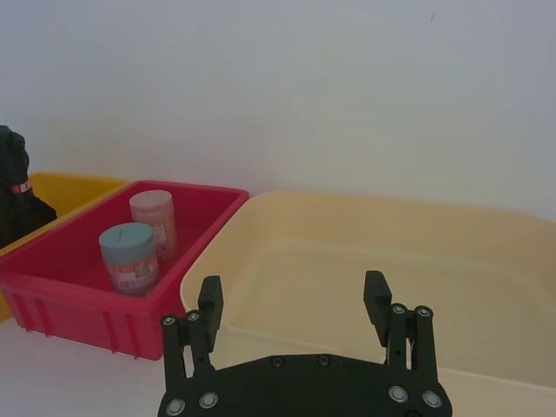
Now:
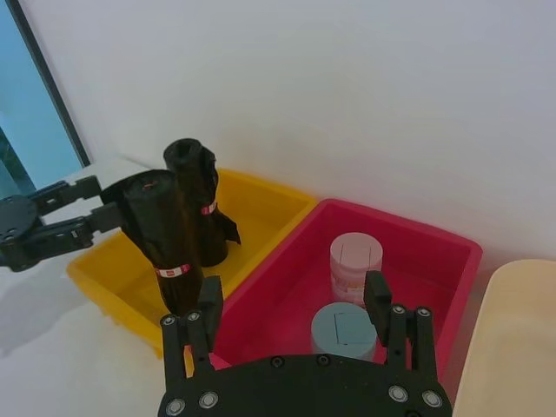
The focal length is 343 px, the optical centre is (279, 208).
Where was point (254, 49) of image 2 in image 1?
[62, 61]
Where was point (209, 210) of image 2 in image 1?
[21, 189]
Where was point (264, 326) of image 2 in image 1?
[78, 278]
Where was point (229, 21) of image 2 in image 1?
[37, 38]
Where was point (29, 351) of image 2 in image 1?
out of view
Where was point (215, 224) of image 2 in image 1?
[30, 207]
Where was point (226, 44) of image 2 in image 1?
[36, 58]
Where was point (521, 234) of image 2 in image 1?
[271, 178]
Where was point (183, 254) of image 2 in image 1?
out of view
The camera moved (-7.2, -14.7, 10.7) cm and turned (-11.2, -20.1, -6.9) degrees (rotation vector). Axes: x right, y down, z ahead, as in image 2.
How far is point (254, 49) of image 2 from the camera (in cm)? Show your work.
In image 1: (62, 61)
Lens distortion: small
Corrected for the turn = (62, 61) rotated by (11.2, 20.1, 6.9) degrees = (212, -17)
Parallax in y = -17 - 49 = -66 px
Pixels from centre = -17 - 208 = -225 px
Depth = (focal length * move down - pixels from centre * move ahead) / parallax = (343 * (-14.7) - (-225) * 10.7) / (-66) = (-5042.1 - (-2407.5)) / (-66) = -2634.6 / (-66) = 39.9 cm
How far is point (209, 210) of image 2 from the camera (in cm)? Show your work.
In image 1: (21, 189)
Lens distortion: small
Corrected for the turn = (21, 189) rotated by (11.2, 20.1, 6.9) degrees = (177, 108)
Parallax in y = 108 - 210 = -102 px
Pixels from centre = 108 - 208 = -100 px
Depth = (focal length * move down - pixels from centre * move ahead) / parallax = (343 * (-14.7) - (-100) * 10.7) / (-102) = (-5042.1 - (-1070)) / (-102) = -3972.1 / (-102) = 38.9 cm
